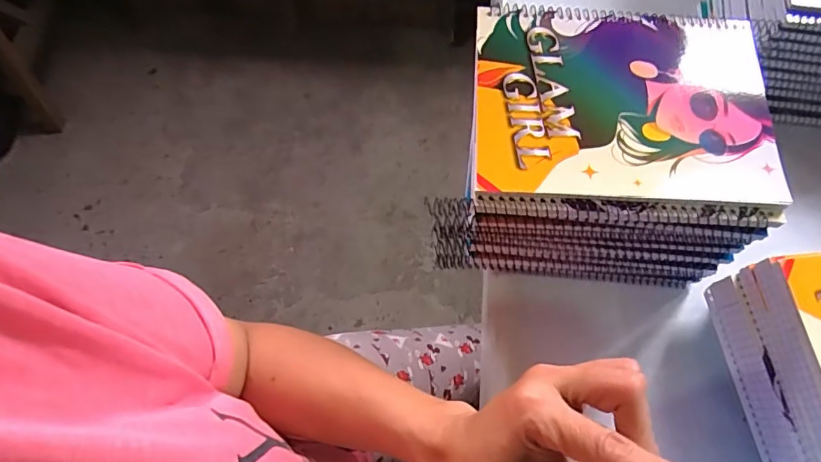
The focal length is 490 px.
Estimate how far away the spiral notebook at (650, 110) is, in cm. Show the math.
Opposite edges: (474, 98), (771, 118)
True span ≈ 19.8 cm
Span in pixels = √((771 − 474)² + (118 − 98)²) = 298 px
Distance from the camera = focal length × true span / span in pixels = 490 × 19.8 / 298 = 32.6 cm
